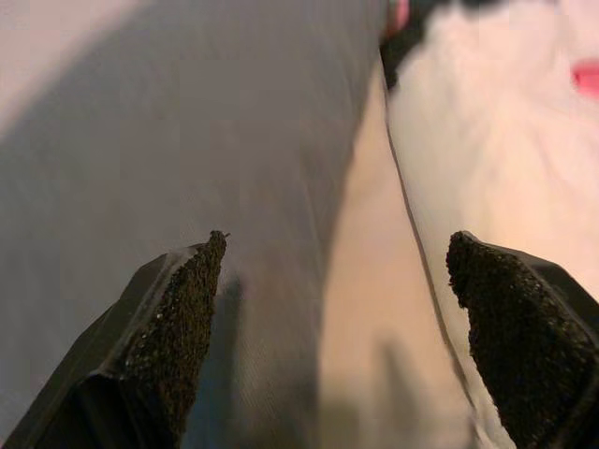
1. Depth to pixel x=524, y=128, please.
roughly 244 millimetres
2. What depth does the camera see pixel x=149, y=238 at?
roughly 155 millimetres
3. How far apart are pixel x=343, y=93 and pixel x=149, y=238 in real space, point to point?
roughly 151 millimetres
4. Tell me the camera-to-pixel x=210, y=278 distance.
roughly 100 millimetres
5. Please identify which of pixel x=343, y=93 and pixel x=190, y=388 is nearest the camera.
pixel x=190, y=388
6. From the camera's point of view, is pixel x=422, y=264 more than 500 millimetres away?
no
